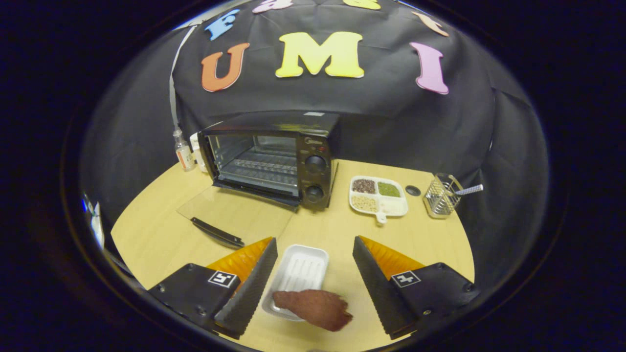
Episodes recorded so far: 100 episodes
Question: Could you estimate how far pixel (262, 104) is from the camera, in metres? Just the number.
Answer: 0.585

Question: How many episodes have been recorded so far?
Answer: 100 episodes have been recorded so far.

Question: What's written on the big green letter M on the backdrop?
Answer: The M is yellow, with nothing written on it.

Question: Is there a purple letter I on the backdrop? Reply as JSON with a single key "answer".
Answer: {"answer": "yes"}

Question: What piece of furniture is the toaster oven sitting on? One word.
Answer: Table

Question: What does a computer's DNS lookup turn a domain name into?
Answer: An IP address

